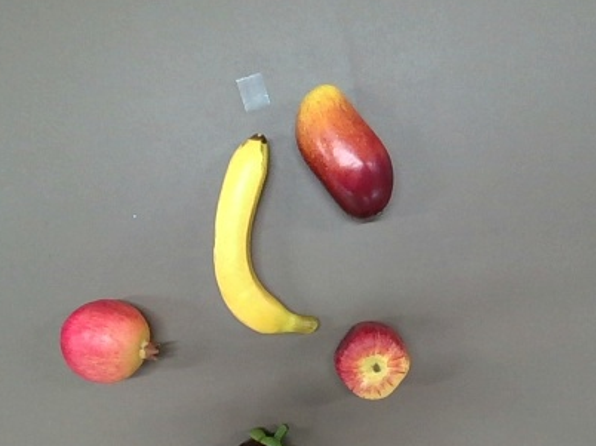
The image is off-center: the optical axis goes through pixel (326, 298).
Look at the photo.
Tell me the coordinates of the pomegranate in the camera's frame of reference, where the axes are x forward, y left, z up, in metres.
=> (0.506, 0.194, -0.033)
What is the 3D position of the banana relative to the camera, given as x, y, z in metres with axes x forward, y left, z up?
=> (0.536, 0.070, -0.004)
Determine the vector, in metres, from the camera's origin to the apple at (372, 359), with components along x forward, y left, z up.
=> (0.515, -0.042, -0.055)
